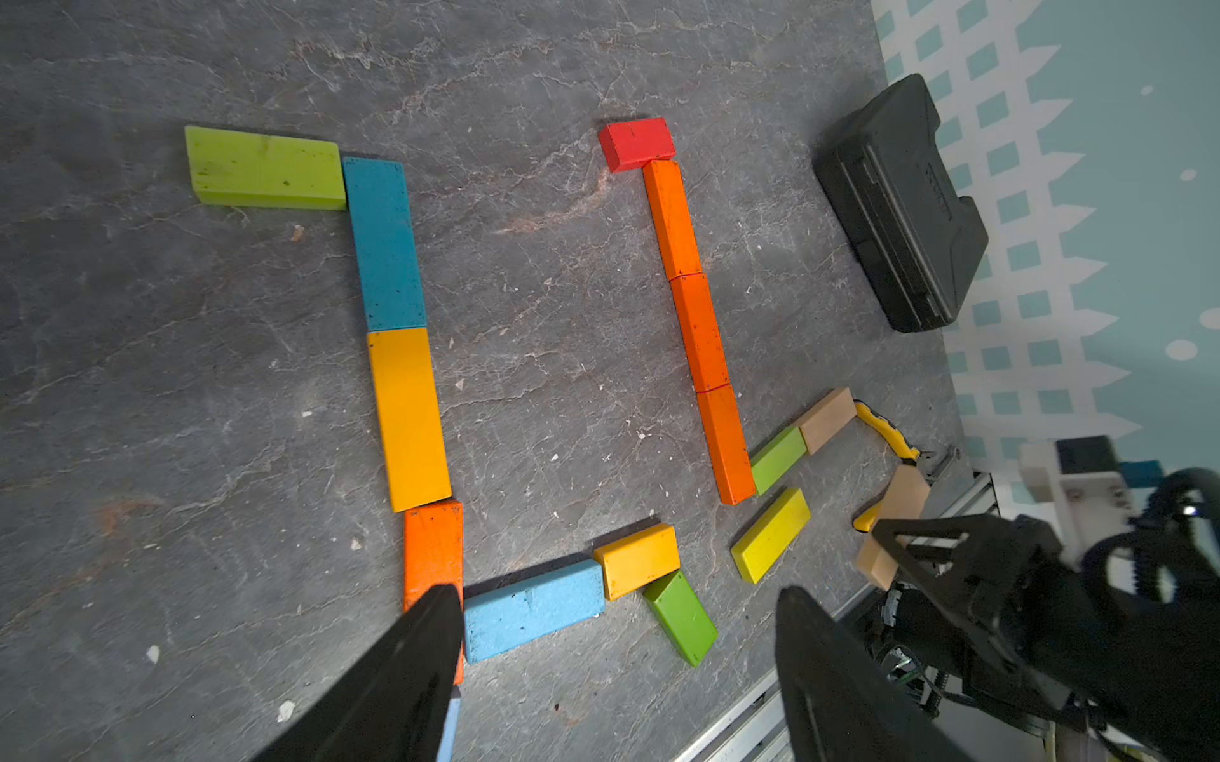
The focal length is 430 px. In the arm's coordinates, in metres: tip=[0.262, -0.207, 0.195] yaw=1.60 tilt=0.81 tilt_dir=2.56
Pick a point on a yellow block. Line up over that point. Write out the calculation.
Yellow block: at (408, 408)
Going straight down, the gripper lands at: (459, 514)
Offset right in the image ≈ -0.029 m
Offset up in the image ≈ 0.054 m
Image right, in the arm's axes = (cos(yaw), sin(yaw)) = (cos(1.60), sin(1.60)) = (-0.029, 1.000)
Image up, in the arm's axes = (-sin(yaw), cos(yaw)) = (-1.000, -0.029)
Move = offset right × image right + offset up × image up = -0.029 × (-0.029, 1.000) + 0.054 × (-1.000, -0.029) = (-0.053, -0.031) m
Target = tip + move = (0.262, -0.207) + (-0.053, -0.031) = (0.209, -0.238) m
Length of the move = √((-0.053)² + (-0.031)²) = 0.061 m
Already lined up (within 0.02 m)? 0.061 ≥ 0.02, so no
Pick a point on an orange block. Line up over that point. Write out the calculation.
Orange block: at (434, 522)
Going straight down, the gripper lands at: (459, 514)
Offset right in the image ≈ -0.013 m
Offset up in the image ≈ -0.004 m
Image right, in the arm's axes = (cos(yaw), sin(yaw)) = (cos(1.60), sin(1.60)) = (-0.029, 1.000)
Image up, in the arm's axes = (-sin(yaw), cos(yaw)) = (-1.000, -0.029)
Move = offset right × image right + offset up × image up = -0.013 × (-0.029, 1.000) + (-0.004) × (-1.000, -0.029) = (0.004, -0.013) m
Target = tip + move = (0.262, -0.207) + (0.004, -0.013) = (0.266, -0.220) m
Length of the move = √(0.004² + (-0.013)²) = 0.014 m
Already lined up (within 0.02 m)? 0.014 < 0.02, so yes
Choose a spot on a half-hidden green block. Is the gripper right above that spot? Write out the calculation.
Half-hidden green block: at (248, 167)
Going straight down, the gripper lands at: (459, 514)
Offset right in the image ≈ -0.107 m
Offset up in the image ≈ 0.159 m
Image right, in the arm's axes = (cos(yaw), sin(yaw)) = (cos(1.60), sin(1.60)) = (-0.029, 1.000)
Image up, in the arm's axes = (-sin(yaw), cos(yaw)) = (-1.000, -0.029)
Move = offset right × image right + offset up × image up = -0.107 × (-0.029, 1.000) + 0.159 × (-1.000, -0.029) = (-0.156, -0.112) m
Target = tip + move = (0.262, -0.207) + (-0.156, -0.112) = (0.106, -0.319) m
Length of the move = √((-0.156)² + (-0.112)²) = 0.192 m
Lined up (within 0.02 m)? 0.192 ≥ 0.02, so no
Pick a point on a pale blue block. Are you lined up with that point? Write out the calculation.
Pale blue block: at (556, 599)
Going straight down, the gripper lands at: (459, 514)
Offset right in the image ≈ 0.060 m
Offset up in the image ≈ -0.052 m
Image right, in the arm's axes = (cos(yaw), sin(yaw)) = (cos(1.60), sin(1.60)) = (-0.029, 1.000)
Image up, in the arm's axes = (-sin(yaw), cos(yaw)) = (-1.000, -0.029)
Move = offset right × image right + offset up × image up = 0.060 × (-0.029, 1.000) + (-0.052) × (-1.000, -0.029) = (0.050, 0.062) m
Target = tip + move = (0.262, -0.207) + (0.050, 0.062) = (0.312, -0.145) m
Length of the move = √(0.050² + 0.062²) = 0.080 m
Lined up (within 0.02 m)? 0.080 ≥ 0.02, so no
